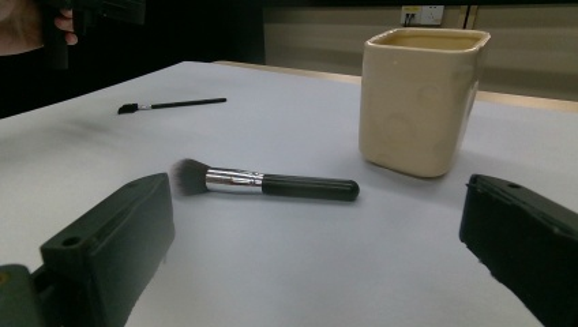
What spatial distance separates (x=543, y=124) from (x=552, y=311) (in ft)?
1.131

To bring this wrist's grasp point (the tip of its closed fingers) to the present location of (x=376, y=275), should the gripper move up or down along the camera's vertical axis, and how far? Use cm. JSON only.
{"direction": "down", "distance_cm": 6.3}

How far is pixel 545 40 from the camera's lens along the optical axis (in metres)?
1.146

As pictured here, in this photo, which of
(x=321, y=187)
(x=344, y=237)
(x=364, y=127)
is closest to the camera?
(x=344, y=237)

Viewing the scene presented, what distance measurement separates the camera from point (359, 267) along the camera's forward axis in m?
0.188

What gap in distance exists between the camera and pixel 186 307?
17.4 cm

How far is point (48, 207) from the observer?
26.4 cm

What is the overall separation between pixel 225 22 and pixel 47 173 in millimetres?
1095

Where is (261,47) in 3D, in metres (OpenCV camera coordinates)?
(-0.134, -0.568, 1.450)

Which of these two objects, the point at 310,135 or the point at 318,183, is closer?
the point at 318,183

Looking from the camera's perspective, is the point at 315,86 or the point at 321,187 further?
the point at 315,86

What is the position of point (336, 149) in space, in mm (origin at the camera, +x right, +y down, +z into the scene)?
(50, -14, 310)

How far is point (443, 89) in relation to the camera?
0.679ft

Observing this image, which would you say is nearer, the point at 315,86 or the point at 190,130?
the point at 190,130

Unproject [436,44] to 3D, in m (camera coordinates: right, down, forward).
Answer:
(0.132, -0.105, 0.262)

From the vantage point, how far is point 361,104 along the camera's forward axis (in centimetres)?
25.8

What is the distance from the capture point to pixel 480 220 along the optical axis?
0.275 ft

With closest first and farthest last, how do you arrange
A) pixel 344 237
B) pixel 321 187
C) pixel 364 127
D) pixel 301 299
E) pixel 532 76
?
pixel 301 299, pixel 344 237, pixel 321 187, pixel 364 127, pixel 532 76

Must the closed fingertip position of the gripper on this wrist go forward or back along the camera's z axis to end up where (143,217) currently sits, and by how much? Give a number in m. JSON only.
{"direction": "back", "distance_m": 0.043}

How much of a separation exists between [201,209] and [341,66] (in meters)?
1.528

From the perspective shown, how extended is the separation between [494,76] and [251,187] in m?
1.459

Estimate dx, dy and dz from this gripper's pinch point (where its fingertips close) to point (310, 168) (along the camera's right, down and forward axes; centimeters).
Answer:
(1.2, -0.1, 17.3)

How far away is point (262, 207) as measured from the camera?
0.243 m

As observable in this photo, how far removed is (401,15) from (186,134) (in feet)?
4.375

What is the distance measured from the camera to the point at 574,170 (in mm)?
250

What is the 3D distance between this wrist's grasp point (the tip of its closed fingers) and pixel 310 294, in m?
0.095

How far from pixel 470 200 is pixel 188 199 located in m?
0.224
